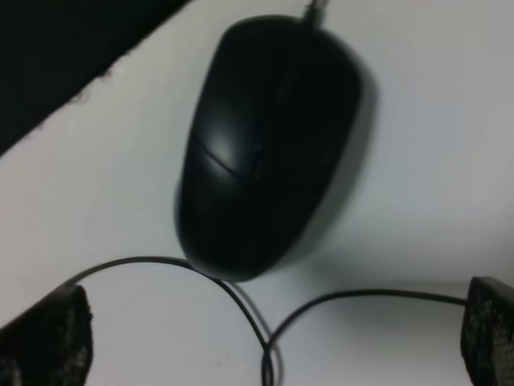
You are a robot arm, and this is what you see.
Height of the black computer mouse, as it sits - 4.0 centimeters
